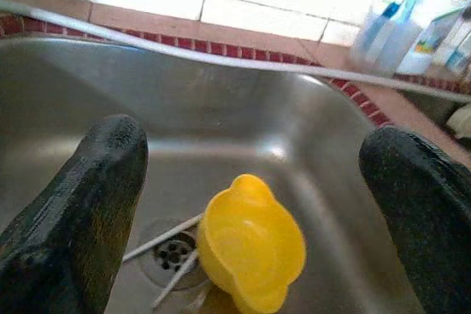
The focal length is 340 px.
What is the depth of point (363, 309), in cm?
34.6
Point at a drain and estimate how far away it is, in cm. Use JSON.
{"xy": [172, 251], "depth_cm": 35.0}
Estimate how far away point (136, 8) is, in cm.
41.3
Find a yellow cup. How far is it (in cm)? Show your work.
Pixel: (250, 243)
Endpoints: (211, 199), (287, 290)
Size in pixels = √((287 - 211)² + (290 - 199)²) = 119 px
Actual size ≈ 10.5 cm
Distance from the camera = focal length · actual size / size in pixels = 340 · 10.5 / 119 = 30.0 cm
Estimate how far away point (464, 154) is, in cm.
35.7
